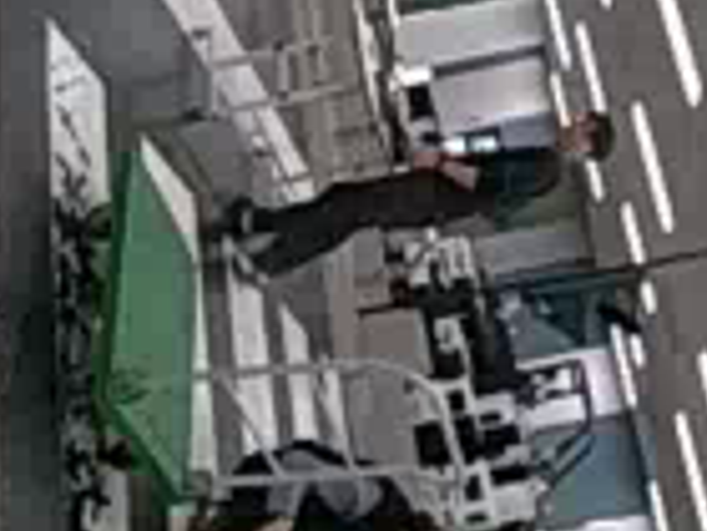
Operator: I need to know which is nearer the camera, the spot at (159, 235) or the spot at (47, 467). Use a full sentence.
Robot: Between the spot at (159, 235) and the spot at (47, 467), the lens is nearest to the spot at (47, 467).
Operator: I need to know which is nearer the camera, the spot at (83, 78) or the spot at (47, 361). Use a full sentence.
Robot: Between the spot at (83, 78) and the spot at (47, 361), the lens is nearest to the spot at (47, 361).
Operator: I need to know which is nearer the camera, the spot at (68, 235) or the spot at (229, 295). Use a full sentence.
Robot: Between the spot at (68, 235) and the spot at (229, 295), the lens is nearest to the spot at (68, 235).
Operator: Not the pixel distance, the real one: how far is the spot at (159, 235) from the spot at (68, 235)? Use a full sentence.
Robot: The distance from the spot at (159, 235) to the spot at (68, 235) is 29 centimetres.
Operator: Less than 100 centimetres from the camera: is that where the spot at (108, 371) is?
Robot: no
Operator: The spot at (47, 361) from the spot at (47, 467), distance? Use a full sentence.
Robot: In the real scene, the spot at (47, 361) and the spot at (47, 467) are separated by 26 centimetres, point to point.
